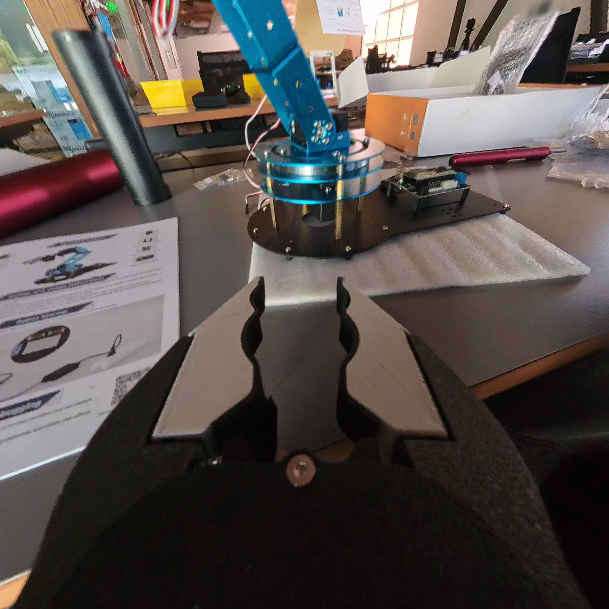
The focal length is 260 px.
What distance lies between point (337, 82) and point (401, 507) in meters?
1.081

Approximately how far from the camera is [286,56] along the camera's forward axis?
0.559 feet

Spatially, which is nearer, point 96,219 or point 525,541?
point 525,541

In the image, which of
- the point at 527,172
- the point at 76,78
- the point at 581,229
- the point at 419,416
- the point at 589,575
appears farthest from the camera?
the point at 527,172

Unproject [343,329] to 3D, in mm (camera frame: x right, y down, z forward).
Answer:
(17, 11, 109)

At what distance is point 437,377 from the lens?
0.252 ft

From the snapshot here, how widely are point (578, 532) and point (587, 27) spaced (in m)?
7.598

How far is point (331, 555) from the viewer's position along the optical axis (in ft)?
0.135

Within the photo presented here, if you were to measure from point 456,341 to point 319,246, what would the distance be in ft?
0.450

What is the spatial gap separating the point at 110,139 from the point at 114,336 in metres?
0.291

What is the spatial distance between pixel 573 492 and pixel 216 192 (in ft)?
1.673

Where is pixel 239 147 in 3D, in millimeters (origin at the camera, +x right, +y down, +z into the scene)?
(-167, -401, 654)

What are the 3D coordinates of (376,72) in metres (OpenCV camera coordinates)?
(0.829, -2.676, 2.947)

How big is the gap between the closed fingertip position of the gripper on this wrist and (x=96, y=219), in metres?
0.366

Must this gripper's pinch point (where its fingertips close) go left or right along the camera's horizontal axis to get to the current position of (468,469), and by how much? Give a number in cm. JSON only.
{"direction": "right", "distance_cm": 3.6}

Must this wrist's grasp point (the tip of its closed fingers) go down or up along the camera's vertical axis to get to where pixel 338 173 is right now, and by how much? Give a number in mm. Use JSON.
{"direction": "up", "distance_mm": 92}

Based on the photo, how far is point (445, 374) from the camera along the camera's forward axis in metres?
0.078

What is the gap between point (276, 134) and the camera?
1235 mm

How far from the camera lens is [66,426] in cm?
14.0

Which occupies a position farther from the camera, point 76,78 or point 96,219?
point 96,219

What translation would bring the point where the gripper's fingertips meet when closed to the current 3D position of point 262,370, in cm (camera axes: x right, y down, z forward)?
(-2.6, 5.6, 0.8)

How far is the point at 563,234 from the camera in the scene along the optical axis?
25.7 centimetres

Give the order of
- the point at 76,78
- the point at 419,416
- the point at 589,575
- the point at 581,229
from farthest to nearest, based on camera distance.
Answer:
the point at 76,78, the point at 581,229, the point at 589,575, the point at 419,416

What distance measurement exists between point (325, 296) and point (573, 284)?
196 millimetres

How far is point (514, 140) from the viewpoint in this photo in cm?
49.3

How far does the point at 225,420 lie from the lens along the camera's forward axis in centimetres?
6.5

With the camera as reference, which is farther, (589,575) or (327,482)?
(589,575)
